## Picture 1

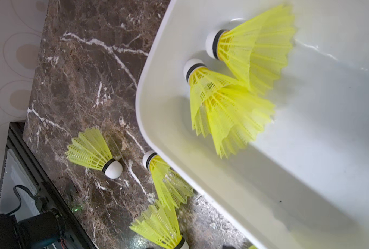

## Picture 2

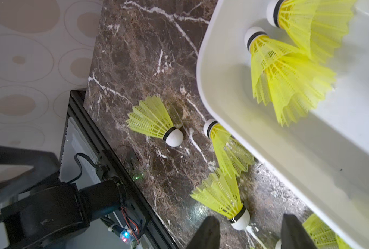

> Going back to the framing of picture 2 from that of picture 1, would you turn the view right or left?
Left
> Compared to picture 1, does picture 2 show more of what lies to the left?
Yes
